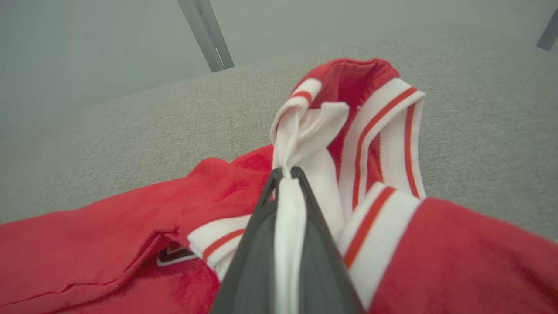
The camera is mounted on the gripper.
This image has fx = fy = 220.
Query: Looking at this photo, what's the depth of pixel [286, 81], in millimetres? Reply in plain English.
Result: Along the camera's viewing axis, pixel [286, 81] is 253 millimetres out.
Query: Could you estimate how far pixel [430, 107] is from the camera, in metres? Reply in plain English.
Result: Relative to the camera, pixel [430, 107] sits at a depth of 0.180 metres.
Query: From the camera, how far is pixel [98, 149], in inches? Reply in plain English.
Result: In camera coordinates, pixel [98, 149] has a depth of 9.7 inches.
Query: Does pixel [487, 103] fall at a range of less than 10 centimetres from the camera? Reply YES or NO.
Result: NO
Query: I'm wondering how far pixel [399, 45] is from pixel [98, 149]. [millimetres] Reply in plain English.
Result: From pixel [98, 149] to pixel [399, 45] it is 388 millimetres.
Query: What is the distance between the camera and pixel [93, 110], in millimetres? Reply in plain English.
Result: In this image, the depth of pixel [93, 110] is roughly 341 millimetres.
